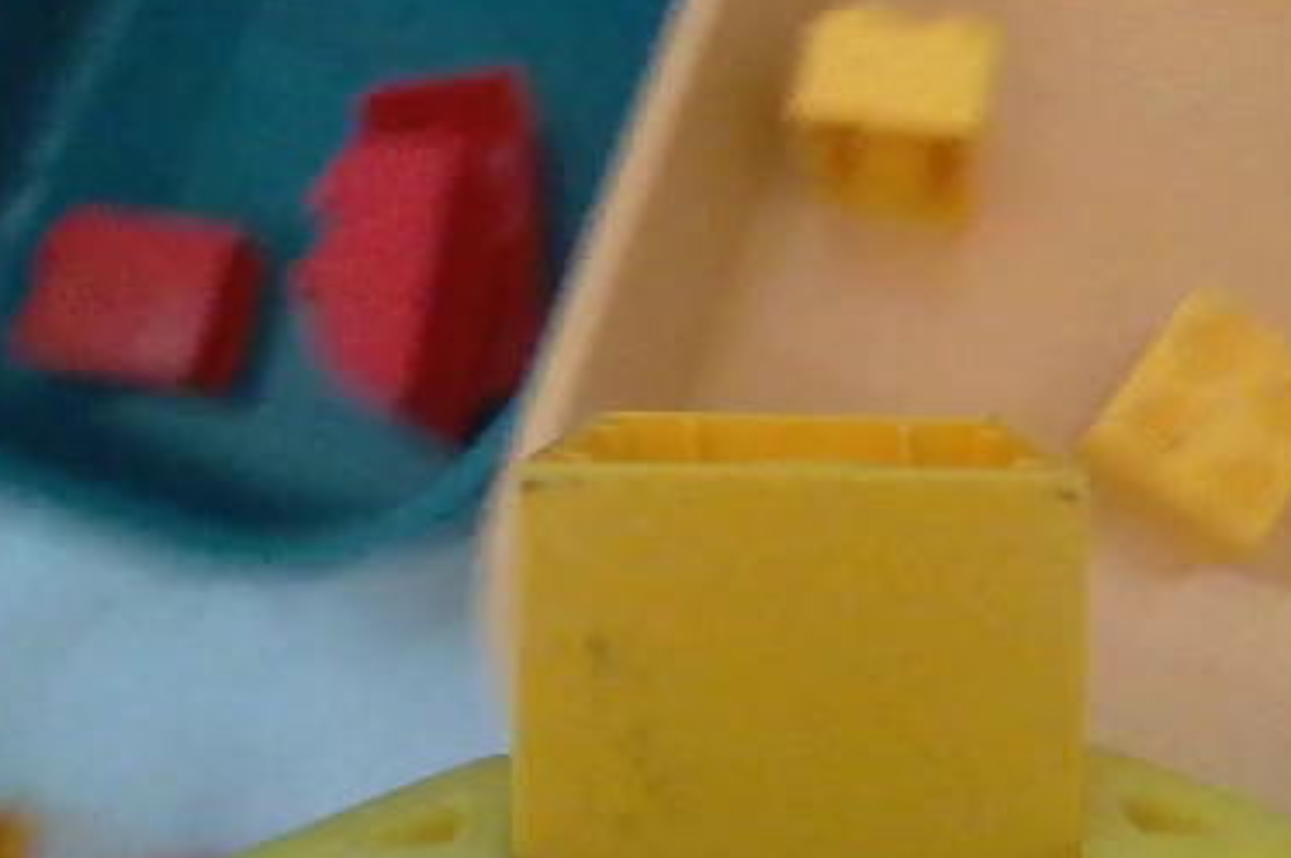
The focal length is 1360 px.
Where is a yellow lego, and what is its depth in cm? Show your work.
Position in the image: (1220, 420)
Edge pixels: (1164, 502), (1277, 336)
Size in the image = sqrt((1277 - 1164)**2 + (502 - 336)**2) = 201 px
Real size ~ 3.3 cm
Depth = focal length * real size / size in the image = 1360 * 3.3 / 201 = 22.3 cm
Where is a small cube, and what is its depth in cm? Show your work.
Position in the image: (143, 299)
Edge pixels: (31, 278), (253, 318)
Size in the image = sqrt((253 - 31)**2 + (318 - 278)**2) = 226 px
Real size ~ 4.5 cm
Depth = focal length * real size / size in the image = 1360 * 4.5 / 226 = 27.1 cm
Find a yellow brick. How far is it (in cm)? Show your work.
Position in the image: (797, 773)
Edge pixels: (513, 775), (1081, 783)
Size in the image = sqrt((1081 - 513)**2 + (783 - 775)**2) = 568 px
Real size ~ 3.0 cm
Depth = focal length * real size / size in the image = 1360 * 3.0 / 568 = 7.2 cm
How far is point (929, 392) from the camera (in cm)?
26.8
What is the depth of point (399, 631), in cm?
26.4
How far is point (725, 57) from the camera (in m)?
0.230
